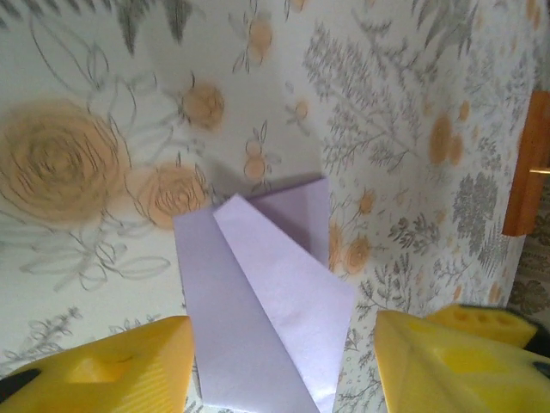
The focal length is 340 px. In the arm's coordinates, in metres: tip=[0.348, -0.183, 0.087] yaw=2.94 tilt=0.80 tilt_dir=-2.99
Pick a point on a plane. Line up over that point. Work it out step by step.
Plane: pixel (259, 311)
Where the gripper would land: (170, 266)
Gap right in the image ~ 0.043 m
Gap up in the image ~ -0.035 m
Image right, in the arm's axes = (cos(yaw), sin(yaw)) = (cos(2.94), sin(2.94)) = (-0.980, 0.200)
Image up, in the arm's axes = (-sin(yaw), cos(yaw)) = (-0.200, -0.980)
Move = gap right * image right + gap up * image up = 0.043 * (-0.980, 0.200) + (-0.035) * (-0.200, -0.980) = (-0.035, 0.043) m
Target = tip + move = (0.348, -0.183) + (-0.035, 0.043) = (0.313, -0.140) m
Distance to move = sqrt((-0.035)**2 + 0.043**2) = 0.055 m
Lined up to begin with (within 0.02 m)? 0.055 >= 0.02, so no
